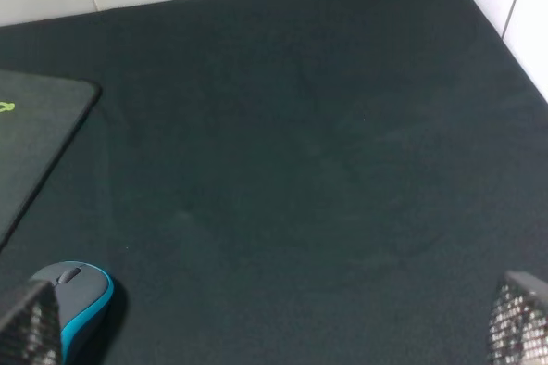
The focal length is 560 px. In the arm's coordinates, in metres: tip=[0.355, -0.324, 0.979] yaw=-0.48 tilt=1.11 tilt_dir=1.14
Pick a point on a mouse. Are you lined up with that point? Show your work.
Mouse: at (76, 295)
Where the gripper would land, going straight down: below the image
Offset right in the image ~ -0.143 m
Offset up in the image ~ 0.131 m
Image right, in the arm's axes = (cos(yaw), sin(yaw)) = (cos(-0.48), sin(-0.48)) = (0.887, -0.462)
Image up, in the arm's axes = (-sin(yaw), cos(yaw)) = (0.462, 0.887)
Move = offset right * image right + offset up * image up = -0.143 * (0.887, -0.462) + 0.131 * (0.462, 0.887) = (-0.066, 0.182) m
New position = tip + move = (0.355, -0.324) + (-0.066, 0.182) = (0.289, -0.142) m
Distance to move = sqrt((-0.066)**2 + 0.182**2) = 0.194 m
Lined up (within 0.02 m)? 0.194 >= 0.02, so no
